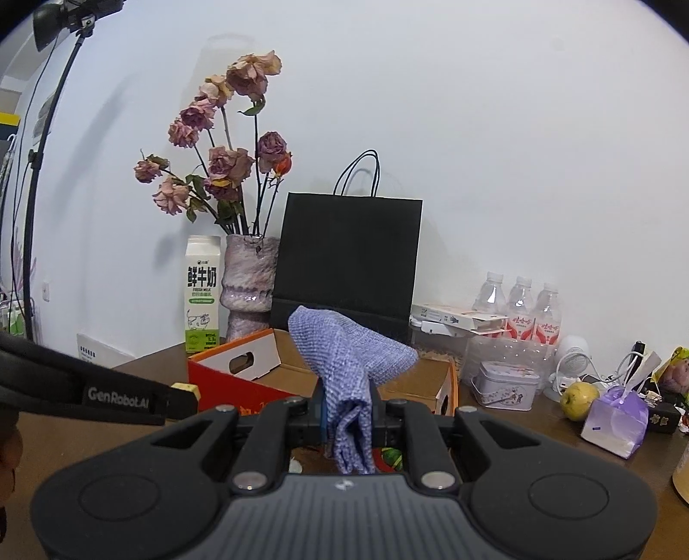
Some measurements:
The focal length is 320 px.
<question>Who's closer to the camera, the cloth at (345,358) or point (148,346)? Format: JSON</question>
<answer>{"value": "cloth at (345,358)"}</answer>
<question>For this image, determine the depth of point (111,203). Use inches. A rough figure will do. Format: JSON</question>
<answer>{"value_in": 33}</answer>
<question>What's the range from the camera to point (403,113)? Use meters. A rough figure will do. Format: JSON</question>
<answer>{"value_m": 0.59}</answer>
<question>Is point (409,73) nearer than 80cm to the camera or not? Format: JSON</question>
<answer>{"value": true}</answer>
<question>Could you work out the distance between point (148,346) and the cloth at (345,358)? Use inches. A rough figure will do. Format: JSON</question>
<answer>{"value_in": 37}</answer>
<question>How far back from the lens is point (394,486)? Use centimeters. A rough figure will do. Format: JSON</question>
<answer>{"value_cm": 5}</answer>
